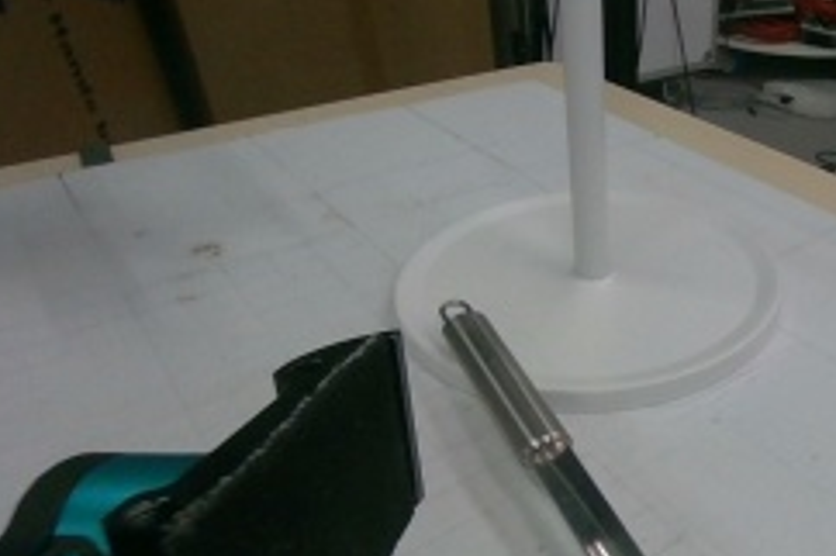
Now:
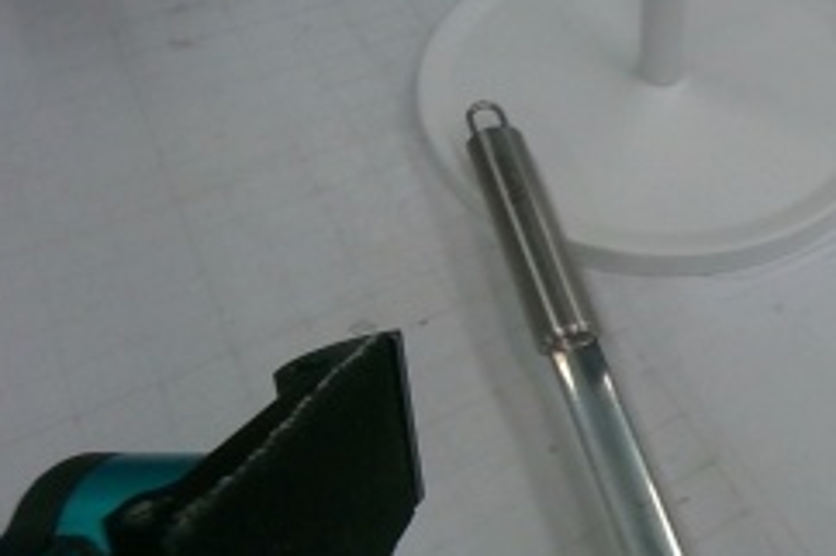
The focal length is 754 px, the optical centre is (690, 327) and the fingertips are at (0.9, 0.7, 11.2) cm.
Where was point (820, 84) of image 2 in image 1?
[721, 265]
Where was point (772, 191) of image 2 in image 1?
[695, 338]
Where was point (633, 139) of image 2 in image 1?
[577, 317]
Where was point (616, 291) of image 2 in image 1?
[579, 427]
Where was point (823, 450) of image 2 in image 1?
[773, 516]
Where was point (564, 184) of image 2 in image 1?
[524, 352]
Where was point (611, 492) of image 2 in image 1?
out of view
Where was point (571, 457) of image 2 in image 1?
[559, 550]
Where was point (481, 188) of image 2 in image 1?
[457, 358]
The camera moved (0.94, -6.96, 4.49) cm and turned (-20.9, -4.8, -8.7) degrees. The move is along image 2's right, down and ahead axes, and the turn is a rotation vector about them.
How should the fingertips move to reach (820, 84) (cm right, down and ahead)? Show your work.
In image 1: (721, 265)
Lens distortion: small
Without the rotation = (721, 265) rotated by (20.9, 4.8, 8.7) degrees = (824, -23)
Parallax in y = -23 - 84 = -107 px
Pixels from centre = -23 - 327 = -350 px
Depth = (focal length * move down - pixels from centre * move ahead) / parallax = (754 * (-6.96) - (-350) * 4.49) / (-107) = (-5247.84 - (-1571.5)) / (-107) = -3676.34 / (-107) = 34.4 cm
Right of the camera = (x - centre x) * depth / focal length = (820 - 690) * 34.4 / 754 = 5.9 cm
Down from the camera = (y - centre y) * depth / focal length = (84 - 327) * 34.4 / 754 = -11.1 cm
From the fingertips = (right, down, depth) - fingertips = (5.9, -11.1, 34.4) - (0.9, 0.7, 11.2) = (5.0, -11.8, 23.2) cm
Would closing now pinch that exact spot? no
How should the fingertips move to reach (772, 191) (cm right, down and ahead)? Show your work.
In image 1: (695, 338)
Lens distortion: small
Without the rotation = (695, 338) rotated by (20.9, 4.8, 8.7) degrees = (781, 58)
Parallax in y = 58 - 191 = -133 px
Pixels from centre = 58 - 327 = -269 px
Depth = (focal length * move down - pixels from centre * move ahead) / parallax = (754 * (-6.96) - (-269) * 4.49) / (-133) = (-5247.84 - (-1207.81)) / (-133) = -4040.03 / (-133) = 30.4 cm
Right of the camera = (x - centre x) * depth / focal length = (772 - 690) * 30.4 / 754 = 3.3 cm
Down from the camera = (y - centre y) * depth / focal length = (191 - 327) * 30.4 / 754 = -5.5 cm
From the fingertips = (right, down, depth) - fingertips = (3.3, -5.5, 30.4) - (0.9, 0.7, 11.2) = (2.4, -6.2, 19.2) cm
Would closing now pinch that exact spot? no
